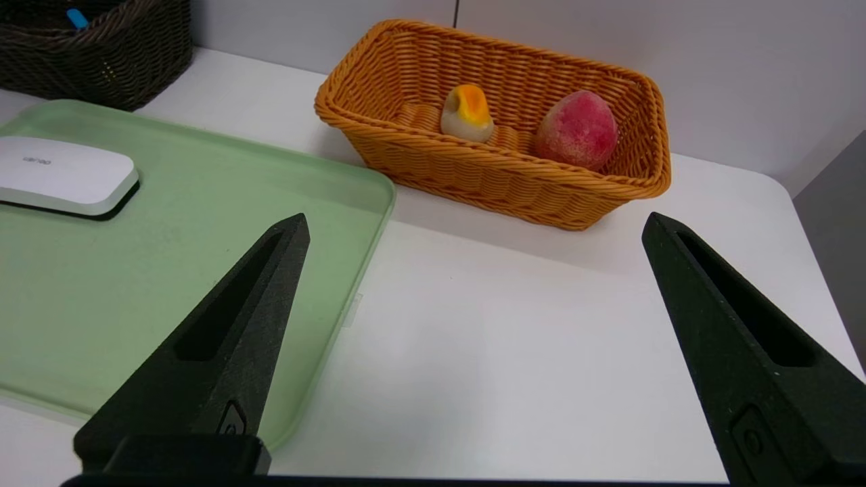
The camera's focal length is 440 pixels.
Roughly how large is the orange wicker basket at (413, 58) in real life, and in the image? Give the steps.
Physical size ≈ 29.2 cm
Edges: (321, 86), (670, 165)
Size in the image = √((670 − 321)² + (165 − 86)²) = 358 px
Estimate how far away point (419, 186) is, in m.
0.419
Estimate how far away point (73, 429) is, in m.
0.263
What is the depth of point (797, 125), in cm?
45.7
